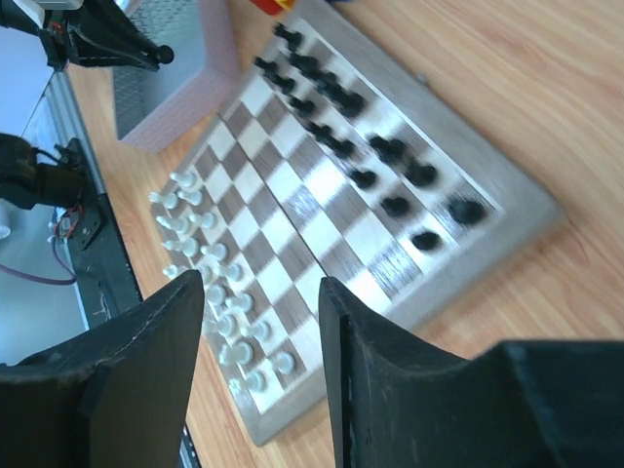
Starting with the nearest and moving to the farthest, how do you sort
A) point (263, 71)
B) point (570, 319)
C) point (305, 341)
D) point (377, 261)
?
point (570, 319) < point (377, 261) < point (305, 341) < point (263, 71)

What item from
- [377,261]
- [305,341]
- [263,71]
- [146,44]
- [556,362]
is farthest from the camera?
[146,44]

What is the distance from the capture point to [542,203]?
0.250 m

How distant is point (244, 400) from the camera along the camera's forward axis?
1.174 ft

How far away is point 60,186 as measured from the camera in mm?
578

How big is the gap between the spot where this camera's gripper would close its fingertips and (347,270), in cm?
17.4

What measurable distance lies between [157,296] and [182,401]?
0.029 metres

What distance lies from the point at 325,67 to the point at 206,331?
262mm

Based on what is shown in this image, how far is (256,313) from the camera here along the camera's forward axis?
1.185 feet

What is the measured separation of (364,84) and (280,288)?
0.176 meters

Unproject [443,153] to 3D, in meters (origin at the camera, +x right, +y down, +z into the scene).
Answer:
(0.087, -0.054, 0.287)

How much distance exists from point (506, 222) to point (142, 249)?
0.420m

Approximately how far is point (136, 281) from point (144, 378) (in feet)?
1.584

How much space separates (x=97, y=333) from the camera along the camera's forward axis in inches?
3.39

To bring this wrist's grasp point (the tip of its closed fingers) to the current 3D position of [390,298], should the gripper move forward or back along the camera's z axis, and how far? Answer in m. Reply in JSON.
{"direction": "forward", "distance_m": 0.145}

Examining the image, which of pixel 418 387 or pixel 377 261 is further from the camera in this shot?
pixel 377 261

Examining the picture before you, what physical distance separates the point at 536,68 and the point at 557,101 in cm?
2.7

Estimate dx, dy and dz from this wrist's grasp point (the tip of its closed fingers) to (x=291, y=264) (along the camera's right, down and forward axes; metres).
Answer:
(0.001, 0.008, 0.198)

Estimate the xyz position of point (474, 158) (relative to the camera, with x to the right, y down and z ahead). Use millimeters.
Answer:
(103, -48, 275)

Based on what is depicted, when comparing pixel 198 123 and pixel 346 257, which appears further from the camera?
pixel 198 123

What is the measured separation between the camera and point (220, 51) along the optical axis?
436mm

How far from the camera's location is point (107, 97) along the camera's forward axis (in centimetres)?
62.6

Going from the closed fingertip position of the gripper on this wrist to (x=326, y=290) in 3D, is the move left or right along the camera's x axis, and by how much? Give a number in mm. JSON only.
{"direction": "right", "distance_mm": 23}

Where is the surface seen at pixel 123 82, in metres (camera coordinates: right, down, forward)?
(-0.253, -0.204, 0.539)

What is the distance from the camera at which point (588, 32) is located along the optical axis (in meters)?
0.270

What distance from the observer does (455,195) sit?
27.8cm

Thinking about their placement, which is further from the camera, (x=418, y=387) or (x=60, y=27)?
(x=60, y=27)
